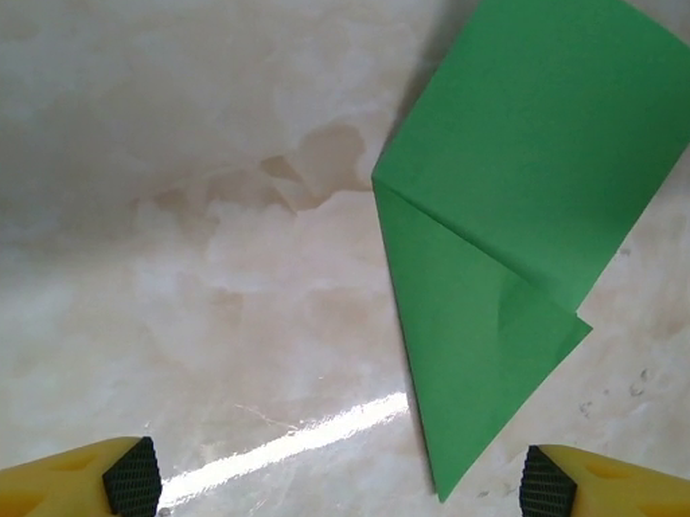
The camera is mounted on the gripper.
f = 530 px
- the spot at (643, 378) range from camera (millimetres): 275
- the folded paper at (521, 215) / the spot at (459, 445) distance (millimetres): 95
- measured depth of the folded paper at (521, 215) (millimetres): 202
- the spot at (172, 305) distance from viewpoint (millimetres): 167
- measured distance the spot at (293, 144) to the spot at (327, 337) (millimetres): 70
